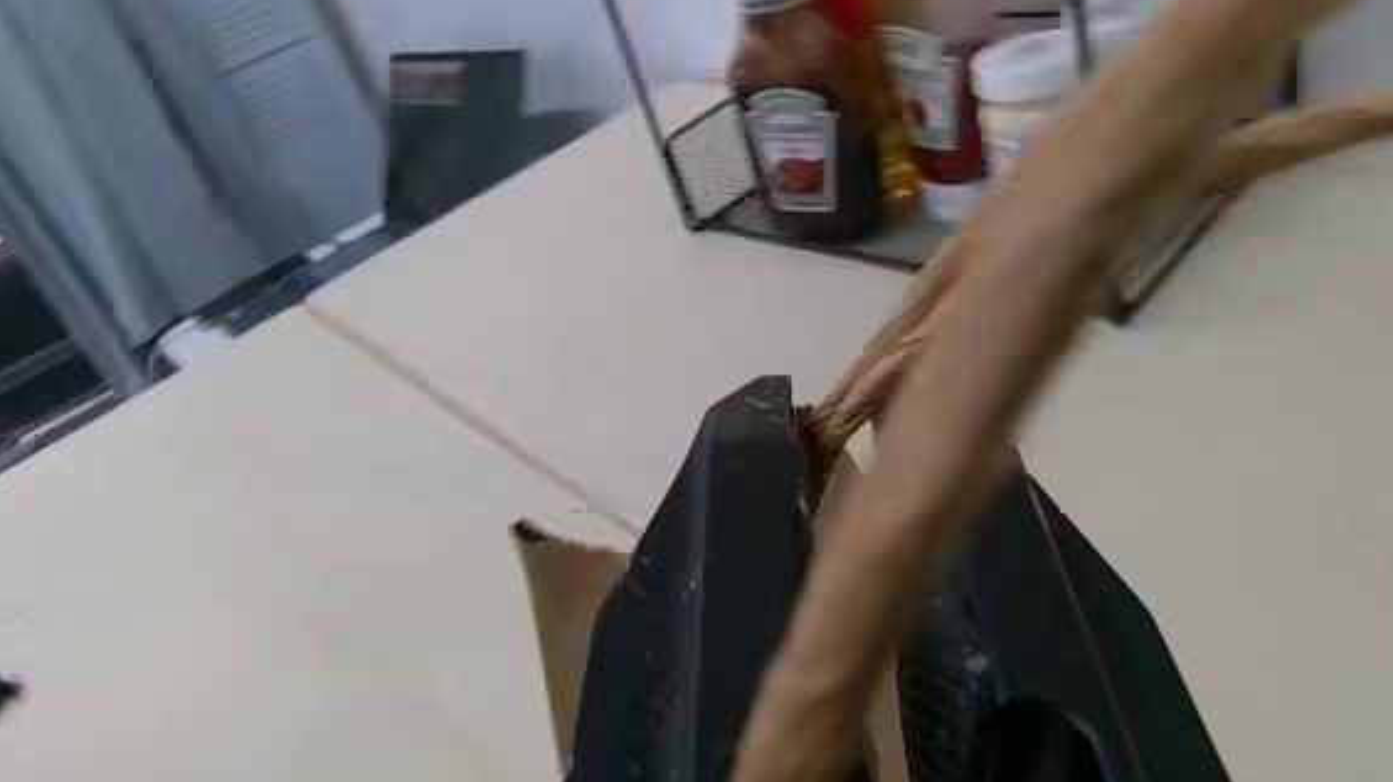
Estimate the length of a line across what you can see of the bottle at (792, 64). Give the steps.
Real span ≈ 7.4 cm
Endpoints: (732, 83), (854, 45)
Span in pixels = √((854 − 732)² + (83 − 45)²) = 128 px
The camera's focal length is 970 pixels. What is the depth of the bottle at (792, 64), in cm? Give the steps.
Depth = focal length × real span / span in pixels = 970 × 7.4 / 128 = 56.1 cm
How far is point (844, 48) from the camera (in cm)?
52.8
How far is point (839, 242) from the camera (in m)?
0.569
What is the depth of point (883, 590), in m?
0.068
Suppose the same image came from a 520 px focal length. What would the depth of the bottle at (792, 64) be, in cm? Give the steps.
Depth = focal length × real span / span in pixels = 520 × 7.4 / 128 = 30.1 cm
